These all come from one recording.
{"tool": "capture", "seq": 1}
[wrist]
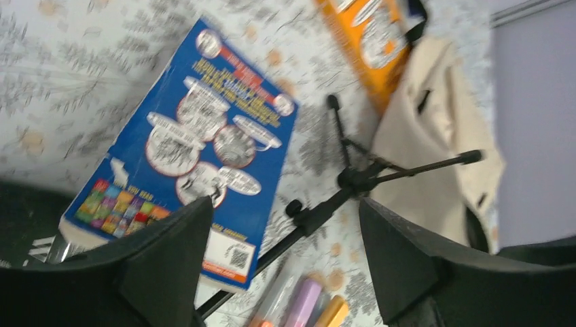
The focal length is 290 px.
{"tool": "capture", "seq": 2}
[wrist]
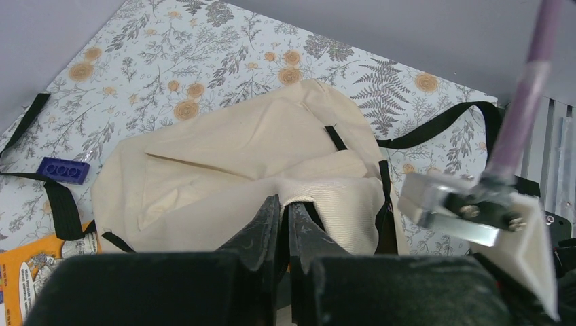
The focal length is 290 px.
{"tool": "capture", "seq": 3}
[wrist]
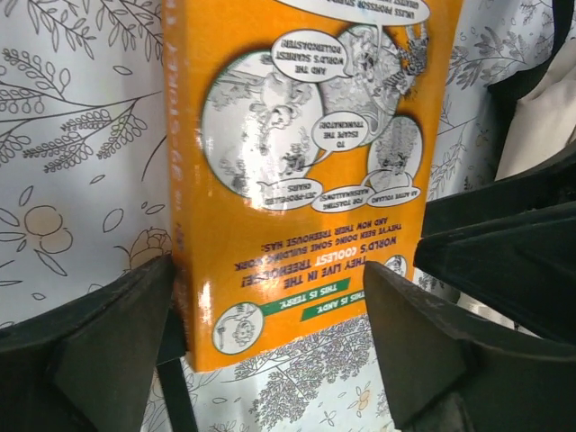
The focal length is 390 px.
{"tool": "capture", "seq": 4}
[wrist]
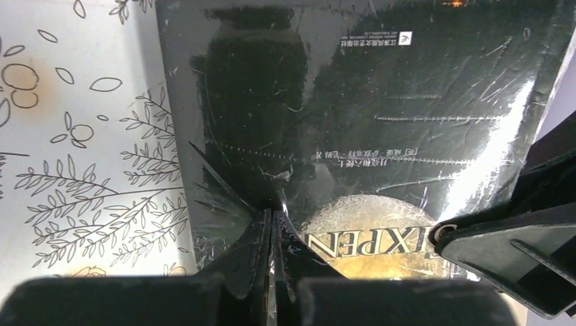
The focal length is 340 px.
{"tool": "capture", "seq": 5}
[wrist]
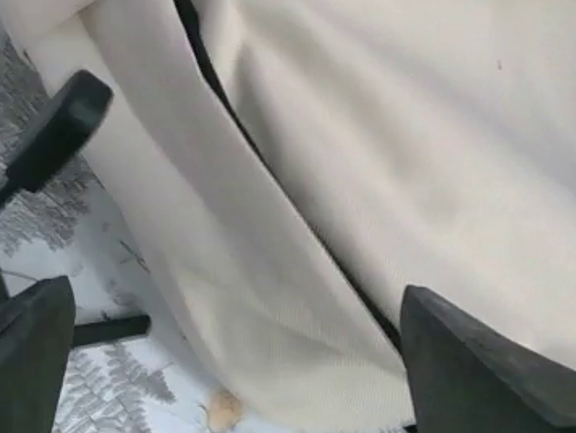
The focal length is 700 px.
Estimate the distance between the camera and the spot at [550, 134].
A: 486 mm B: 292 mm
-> B: 292 mm
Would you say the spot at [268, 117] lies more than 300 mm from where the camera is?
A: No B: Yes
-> A: No
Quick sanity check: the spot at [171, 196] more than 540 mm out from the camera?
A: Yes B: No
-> B: No
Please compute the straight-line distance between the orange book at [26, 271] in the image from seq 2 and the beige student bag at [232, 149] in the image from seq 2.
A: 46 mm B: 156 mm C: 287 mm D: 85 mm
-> C: 287 mm
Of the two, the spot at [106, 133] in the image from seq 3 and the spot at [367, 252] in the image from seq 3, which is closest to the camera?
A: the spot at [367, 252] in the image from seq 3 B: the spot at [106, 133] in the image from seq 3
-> B: the spot at [106, 133] in the image from seq 3
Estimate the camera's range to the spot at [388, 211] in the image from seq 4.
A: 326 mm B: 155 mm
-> B: 155 mm
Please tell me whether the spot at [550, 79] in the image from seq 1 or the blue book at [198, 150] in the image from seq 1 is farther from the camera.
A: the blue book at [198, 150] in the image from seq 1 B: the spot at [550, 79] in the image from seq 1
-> B: the spot at [550, 79] in the image from seq 1
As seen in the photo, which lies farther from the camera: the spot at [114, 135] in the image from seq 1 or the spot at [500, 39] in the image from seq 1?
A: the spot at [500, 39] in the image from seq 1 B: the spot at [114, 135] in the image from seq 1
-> A: the spot at [500, 39] in the image from seq 1
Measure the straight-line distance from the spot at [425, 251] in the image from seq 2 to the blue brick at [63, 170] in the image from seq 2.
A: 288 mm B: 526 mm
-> B: 526 mm
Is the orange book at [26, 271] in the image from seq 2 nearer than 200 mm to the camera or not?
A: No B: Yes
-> A: No
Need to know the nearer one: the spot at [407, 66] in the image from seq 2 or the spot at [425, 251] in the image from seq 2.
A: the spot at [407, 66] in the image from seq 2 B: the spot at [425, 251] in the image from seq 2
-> B: the spot at [425, 251] in the image from seq 2
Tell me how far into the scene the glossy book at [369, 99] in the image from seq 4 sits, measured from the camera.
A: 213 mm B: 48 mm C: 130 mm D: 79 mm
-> C: 130 mm
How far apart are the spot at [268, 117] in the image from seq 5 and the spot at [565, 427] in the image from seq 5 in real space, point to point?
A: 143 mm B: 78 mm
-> A: 143 mm
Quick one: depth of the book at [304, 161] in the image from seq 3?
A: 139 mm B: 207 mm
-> A: 139 mm
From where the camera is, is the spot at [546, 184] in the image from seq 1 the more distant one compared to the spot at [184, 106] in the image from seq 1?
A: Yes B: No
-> A: Yes
